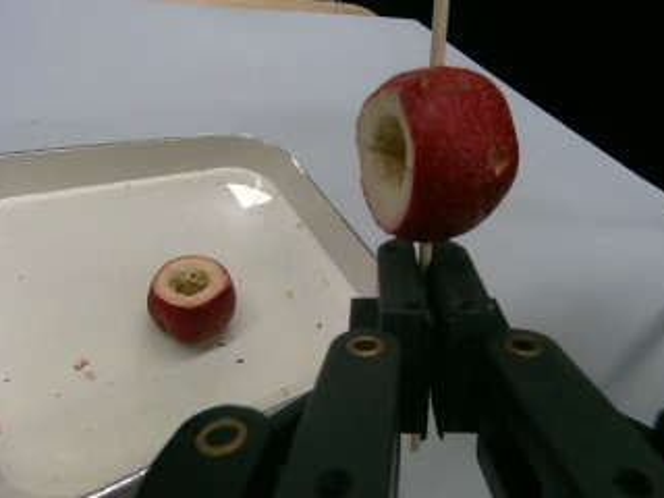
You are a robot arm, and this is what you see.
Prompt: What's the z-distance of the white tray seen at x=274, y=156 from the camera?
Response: about 9.7 in

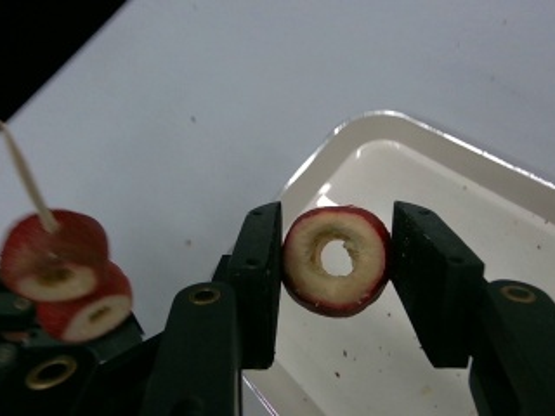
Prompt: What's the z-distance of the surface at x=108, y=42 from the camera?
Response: about 15.8 in

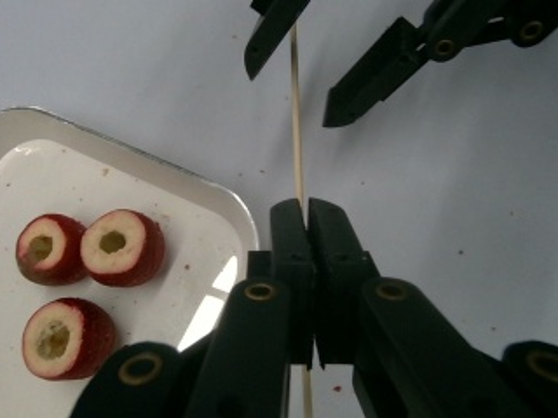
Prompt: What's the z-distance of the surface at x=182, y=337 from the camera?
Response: about 5.9 in

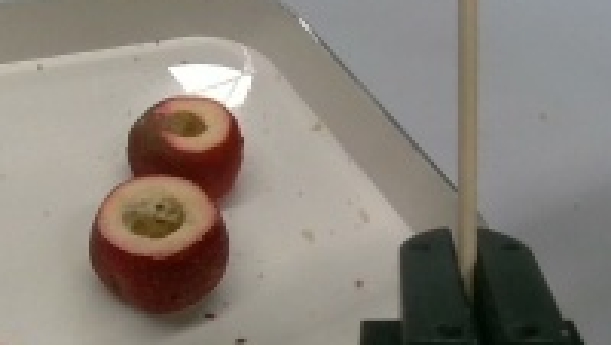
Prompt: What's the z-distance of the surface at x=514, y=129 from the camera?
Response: about 9.5 in

